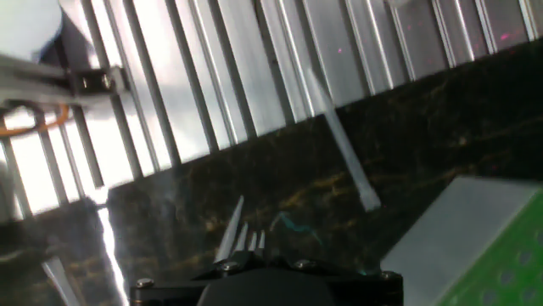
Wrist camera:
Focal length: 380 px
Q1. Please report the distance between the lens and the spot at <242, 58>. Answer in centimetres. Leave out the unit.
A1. 37.3

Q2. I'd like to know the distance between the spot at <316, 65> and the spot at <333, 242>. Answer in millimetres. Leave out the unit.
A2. 172

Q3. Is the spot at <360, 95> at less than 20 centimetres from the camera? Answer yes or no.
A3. no

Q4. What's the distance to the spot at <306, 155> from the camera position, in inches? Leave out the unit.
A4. 14.7

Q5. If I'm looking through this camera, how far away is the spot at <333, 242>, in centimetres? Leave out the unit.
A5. 37.3

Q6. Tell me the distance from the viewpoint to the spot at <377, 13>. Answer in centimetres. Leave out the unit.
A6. 36.7

